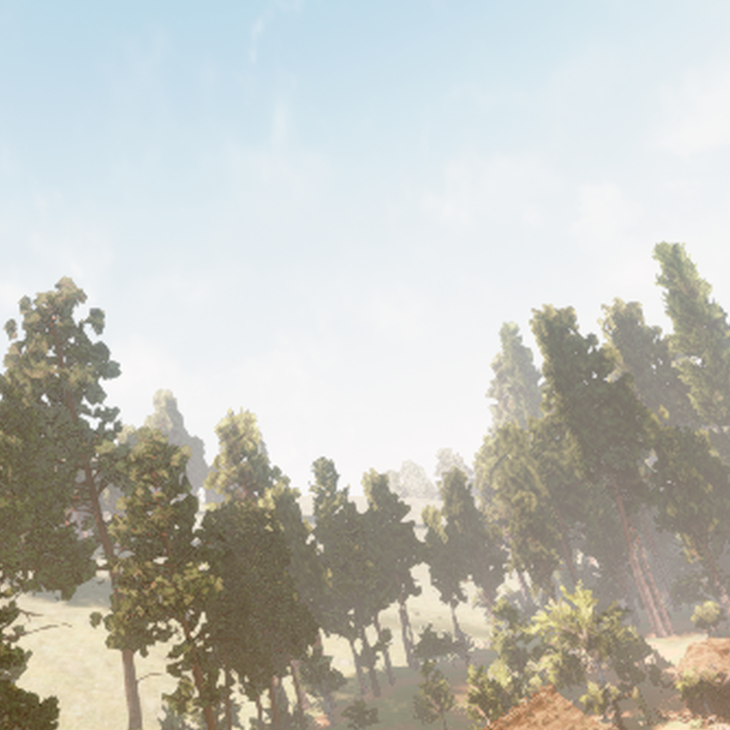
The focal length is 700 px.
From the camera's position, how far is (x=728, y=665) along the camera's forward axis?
72200mm

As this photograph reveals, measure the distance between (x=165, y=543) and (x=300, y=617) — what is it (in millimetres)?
19285

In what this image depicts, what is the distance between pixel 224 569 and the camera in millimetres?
64445

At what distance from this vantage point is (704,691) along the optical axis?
70.7 m

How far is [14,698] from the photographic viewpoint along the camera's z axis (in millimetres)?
44043

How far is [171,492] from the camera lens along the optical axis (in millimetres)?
64048

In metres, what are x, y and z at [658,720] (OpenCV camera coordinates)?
(30.34, 37.90, 75.88)

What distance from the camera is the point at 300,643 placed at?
76.5m

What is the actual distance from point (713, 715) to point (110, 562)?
58.7 meters

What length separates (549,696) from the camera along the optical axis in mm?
63785

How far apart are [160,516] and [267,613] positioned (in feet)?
65.4

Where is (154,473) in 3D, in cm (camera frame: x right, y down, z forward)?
(-2071, 1086, 6552)

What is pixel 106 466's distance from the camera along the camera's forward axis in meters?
73.6

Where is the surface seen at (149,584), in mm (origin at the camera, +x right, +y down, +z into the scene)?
(-19531, 19988, 60284)

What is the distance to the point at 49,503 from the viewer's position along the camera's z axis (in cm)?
6875

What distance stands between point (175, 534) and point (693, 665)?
5451cm
